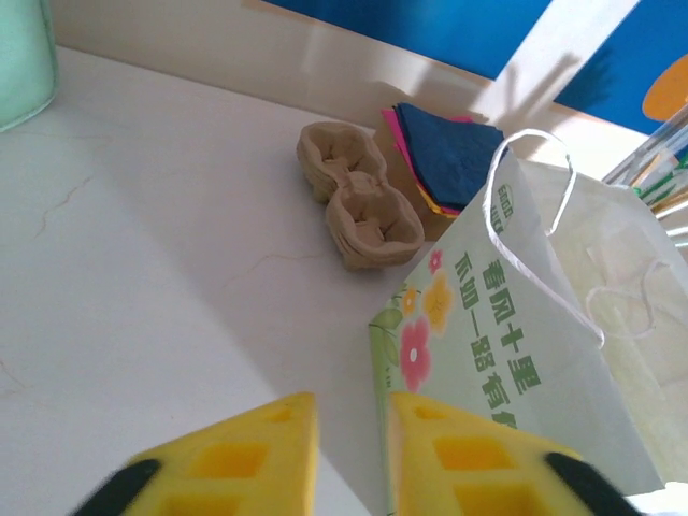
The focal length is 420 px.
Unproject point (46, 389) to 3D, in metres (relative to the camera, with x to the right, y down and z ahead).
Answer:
(-0.237, 0.105, 0.333)

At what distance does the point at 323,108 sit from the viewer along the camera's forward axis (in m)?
0.704

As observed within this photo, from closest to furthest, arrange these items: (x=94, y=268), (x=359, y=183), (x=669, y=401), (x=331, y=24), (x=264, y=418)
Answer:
(x=264, y=418) < (x=669, y=401) < (x=94, y=268) < (x=359, y=183) < (x=331, y=24)

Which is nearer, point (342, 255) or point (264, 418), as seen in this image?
point (264, 418)

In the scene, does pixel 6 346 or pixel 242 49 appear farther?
pixel 242 49

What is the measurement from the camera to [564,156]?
84.6 centimetres

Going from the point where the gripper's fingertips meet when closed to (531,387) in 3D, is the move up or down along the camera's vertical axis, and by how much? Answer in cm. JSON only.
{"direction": "down", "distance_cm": 3.7}

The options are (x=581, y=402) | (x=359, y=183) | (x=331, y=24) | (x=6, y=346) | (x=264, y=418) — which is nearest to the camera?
(x=264, y=418)

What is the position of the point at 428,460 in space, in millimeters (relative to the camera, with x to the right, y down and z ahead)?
(13, 31, 63)

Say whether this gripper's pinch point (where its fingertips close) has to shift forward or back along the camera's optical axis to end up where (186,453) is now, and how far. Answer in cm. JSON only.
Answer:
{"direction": "back", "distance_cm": 2.7}

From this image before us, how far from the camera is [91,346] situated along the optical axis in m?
0.363

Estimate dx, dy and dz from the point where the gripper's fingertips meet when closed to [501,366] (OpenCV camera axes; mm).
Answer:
(94, 32, 164)

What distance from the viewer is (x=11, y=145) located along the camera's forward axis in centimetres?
44.4

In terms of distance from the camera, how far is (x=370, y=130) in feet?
2.351

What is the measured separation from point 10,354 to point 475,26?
68.3 centimetres

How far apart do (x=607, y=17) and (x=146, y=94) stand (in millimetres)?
674

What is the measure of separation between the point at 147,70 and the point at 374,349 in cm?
49.8

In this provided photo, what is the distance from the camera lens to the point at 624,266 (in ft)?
1.068

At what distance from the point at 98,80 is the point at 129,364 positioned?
39.6cm

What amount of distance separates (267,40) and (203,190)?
0.852 ft

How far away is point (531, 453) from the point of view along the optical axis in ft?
0.212

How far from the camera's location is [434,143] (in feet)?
2.047

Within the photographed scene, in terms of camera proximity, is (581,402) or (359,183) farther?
(359,183)

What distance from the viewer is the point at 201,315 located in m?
0.416

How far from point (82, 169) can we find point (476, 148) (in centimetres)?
54.1

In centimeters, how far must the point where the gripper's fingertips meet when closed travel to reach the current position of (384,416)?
35.4

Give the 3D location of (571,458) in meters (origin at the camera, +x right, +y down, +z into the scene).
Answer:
(0.034, 0.030, 0.062)
